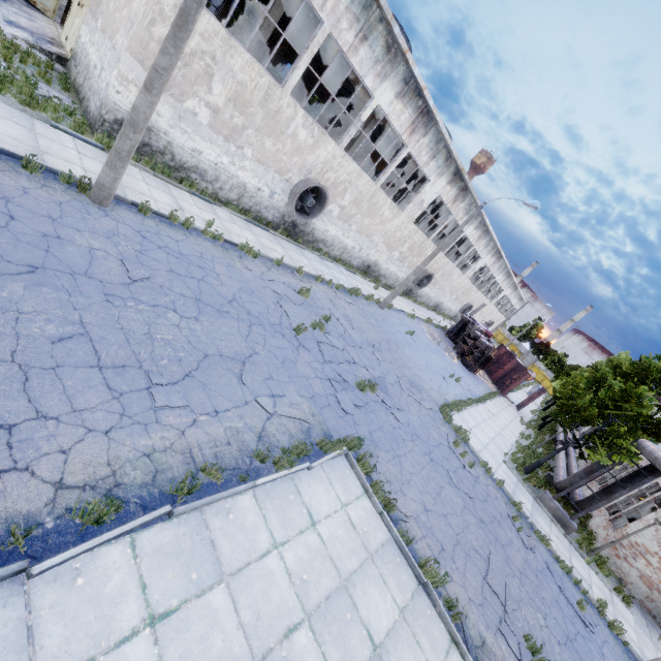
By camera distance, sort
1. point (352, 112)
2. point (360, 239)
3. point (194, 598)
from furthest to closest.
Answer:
point (352, 112), point (360, 239), point (194, 598)

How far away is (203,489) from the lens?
17.1ft

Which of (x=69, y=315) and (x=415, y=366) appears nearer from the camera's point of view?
(x=69, y=315)

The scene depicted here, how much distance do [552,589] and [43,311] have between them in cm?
1555

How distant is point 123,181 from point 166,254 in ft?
11.8

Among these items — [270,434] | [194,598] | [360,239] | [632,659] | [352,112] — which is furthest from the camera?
[352,112]

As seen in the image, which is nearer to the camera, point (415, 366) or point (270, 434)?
point (270, 434)

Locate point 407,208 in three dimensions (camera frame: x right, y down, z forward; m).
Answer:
(5.40, -8.59, 23.20)

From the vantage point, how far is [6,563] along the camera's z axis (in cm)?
329

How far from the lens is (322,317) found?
44.7 ft

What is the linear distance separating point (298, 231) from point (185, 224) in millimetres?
9176

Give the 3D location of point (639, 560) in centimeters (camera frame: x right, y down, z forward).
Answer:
(1464, 1088, 1564)

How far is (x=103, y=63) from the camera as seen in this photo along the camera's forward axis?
11570mm

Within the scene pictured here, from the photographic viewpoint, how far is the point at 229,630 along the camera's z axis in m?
4.12

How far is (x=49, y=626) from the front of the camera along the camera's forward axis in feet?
10.5

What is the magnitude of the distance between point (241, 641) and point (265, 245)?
45.8ft

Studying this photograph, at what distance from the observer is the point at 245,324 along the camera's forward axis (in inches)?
371

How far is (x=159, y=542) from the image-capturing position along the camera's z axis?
14.1 feet

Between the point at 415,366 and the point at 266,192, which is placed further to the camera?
the point at 415,366

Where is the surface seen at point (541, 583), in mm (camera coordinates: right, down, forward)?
(6675, 7981, 10445)

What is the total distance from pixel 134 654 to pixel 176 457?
231 centimetres

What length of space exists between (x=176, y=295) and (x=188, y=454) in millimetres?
4286

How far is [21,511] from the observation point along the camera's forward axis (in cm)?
362
